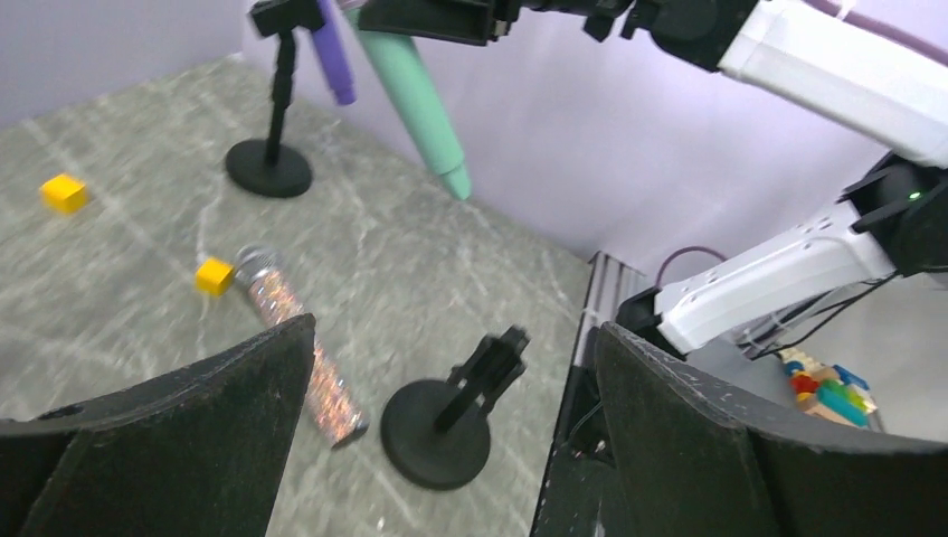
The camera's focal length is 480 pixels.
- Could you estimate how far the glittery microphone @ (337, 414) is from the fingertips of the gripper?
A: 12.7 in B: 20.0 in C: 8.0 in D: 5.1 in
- A
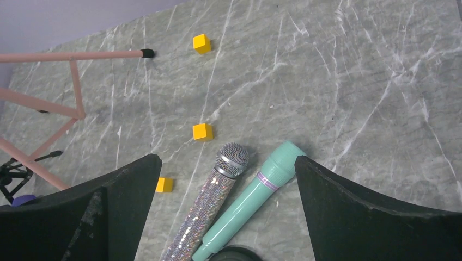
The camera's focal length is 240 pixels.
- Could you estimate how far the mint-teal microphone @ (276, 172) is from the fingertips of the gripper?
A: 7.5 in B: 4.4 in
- A
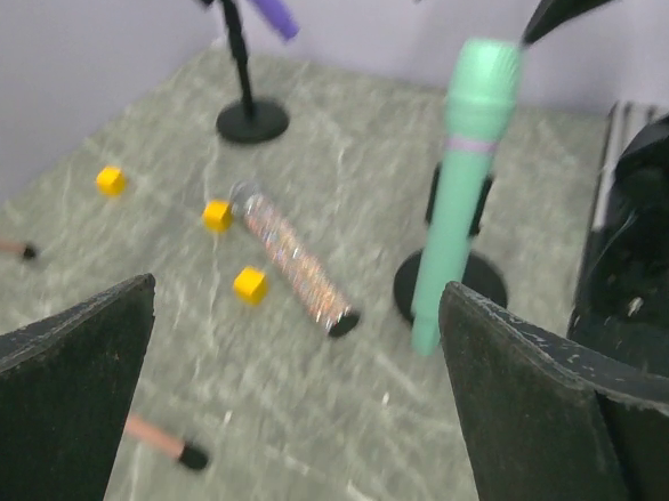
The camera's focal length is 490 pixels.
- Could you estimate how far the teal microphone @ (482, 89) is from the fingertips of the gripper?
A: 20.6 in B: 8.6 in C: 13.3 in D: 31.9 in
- B
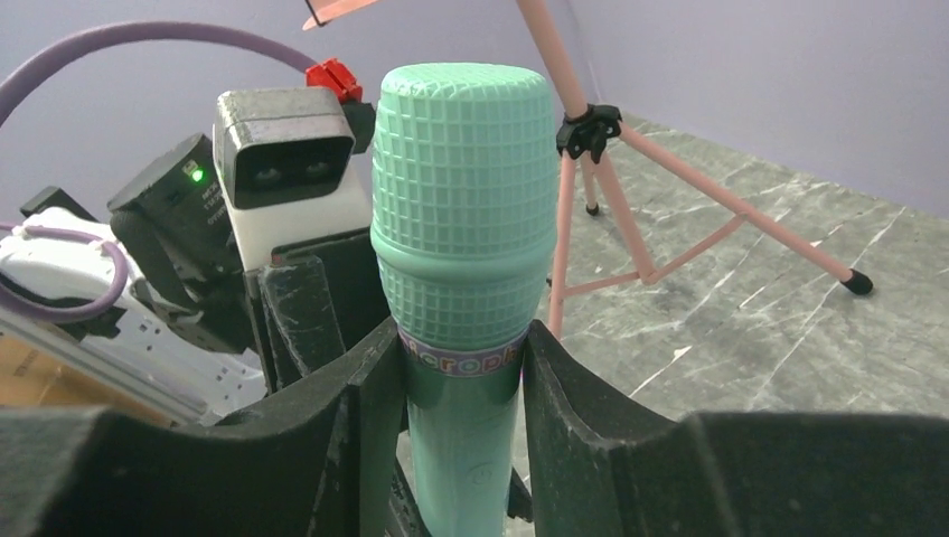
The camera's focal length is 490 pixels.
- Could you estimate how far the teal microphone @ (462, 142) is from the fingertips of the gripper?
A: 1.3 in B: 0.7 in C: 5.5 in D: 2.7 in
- D
